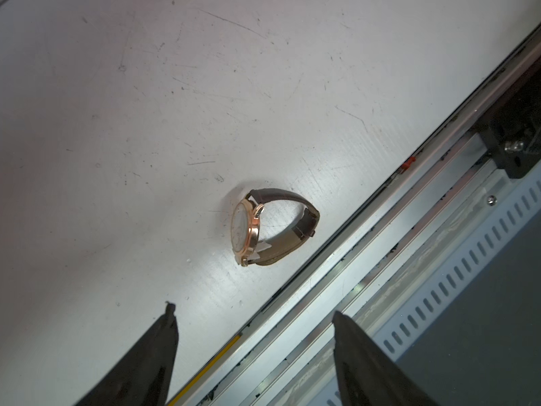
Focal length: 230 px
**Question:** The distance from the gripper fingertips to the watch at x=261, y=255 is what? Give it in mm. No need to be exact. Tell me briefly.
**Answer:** Approximately 83mm.

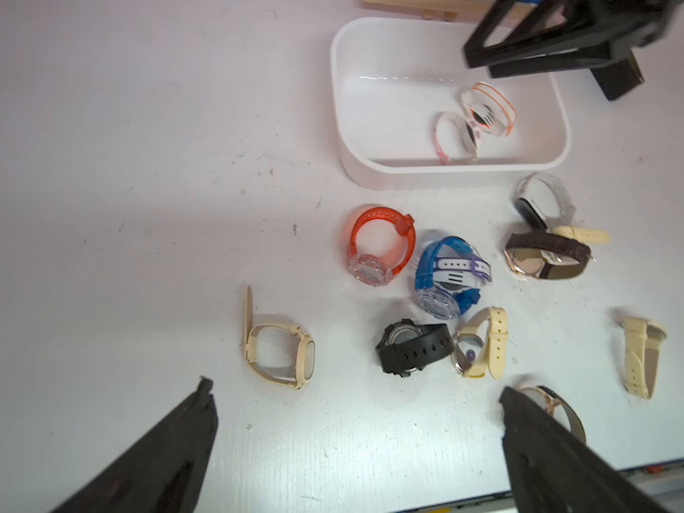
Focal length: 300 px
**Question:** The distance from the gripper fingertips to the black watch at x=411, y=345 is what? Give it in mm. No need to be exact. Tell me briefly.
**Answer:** Approximately 150mm.

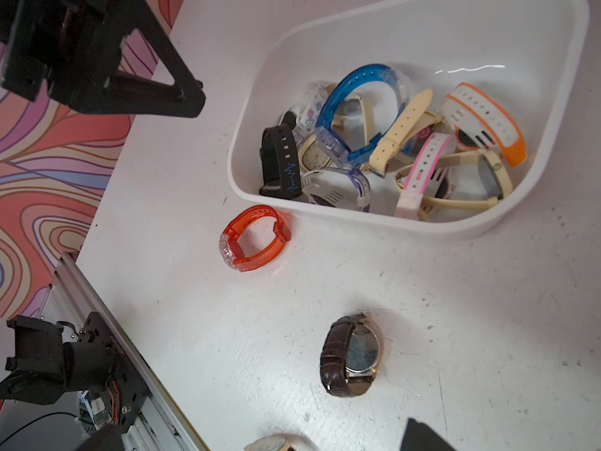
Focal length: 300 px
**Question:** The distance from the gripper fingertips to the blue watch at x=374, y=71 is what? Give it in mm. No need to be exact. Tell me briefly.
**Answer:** Approximately 285mm.

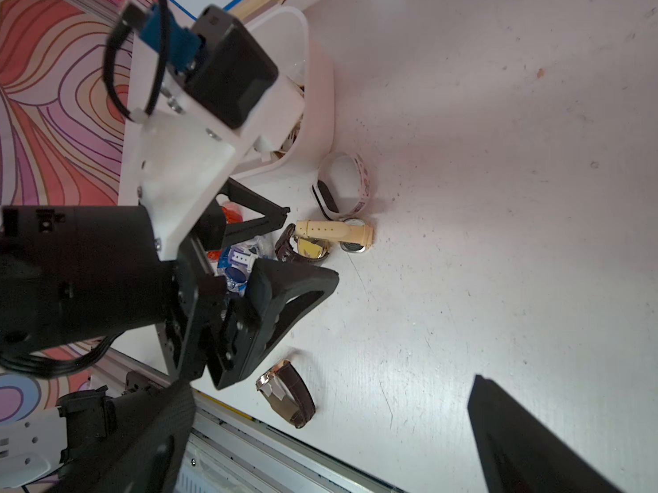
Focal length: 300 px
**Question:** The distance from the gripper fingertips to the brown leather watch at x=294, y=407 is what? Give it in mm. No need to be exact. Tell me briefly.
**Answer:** Approximately 269mm.

